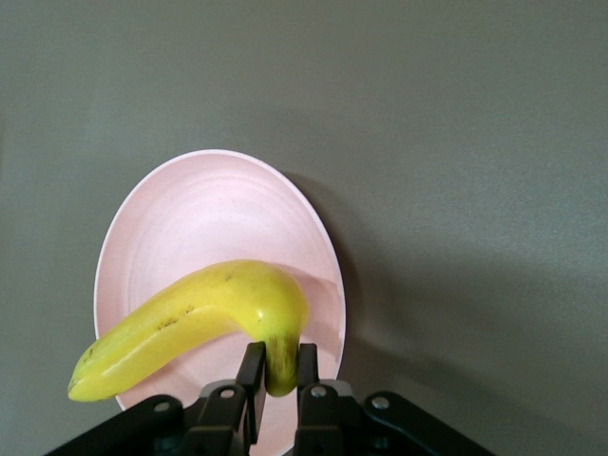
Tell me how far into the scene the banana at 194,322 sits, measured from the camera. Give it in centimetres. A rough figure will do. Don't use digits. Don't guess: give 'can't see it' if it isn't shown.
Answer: eighteen centimetres
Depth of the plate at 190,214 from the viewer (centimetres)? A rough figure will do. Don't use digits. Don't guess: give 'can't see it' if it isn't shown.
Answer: twenty-six centimetres
